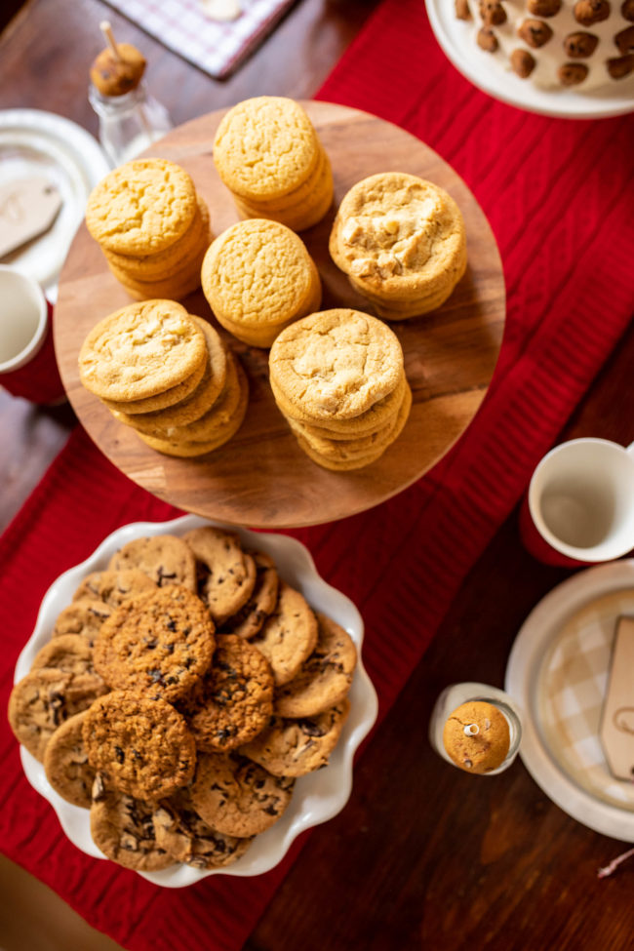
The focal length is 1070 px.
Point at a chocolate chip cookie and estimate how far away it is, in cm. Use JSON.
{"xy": [156, 643], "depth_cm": 73.0}
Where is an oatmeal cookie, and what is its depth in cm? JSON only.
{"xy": [231, 696], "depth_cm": 72.3}
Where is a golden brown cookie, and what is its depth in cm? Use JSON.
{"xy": [399, 242], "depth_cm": 72.0}
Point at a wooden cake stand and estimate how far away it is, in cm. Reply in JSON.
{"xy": [265, 433], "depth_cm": 76.5}
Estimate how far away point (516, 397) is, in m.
0.892
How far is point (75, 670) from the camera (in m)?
0.766
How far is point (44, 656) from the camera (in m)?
0.766
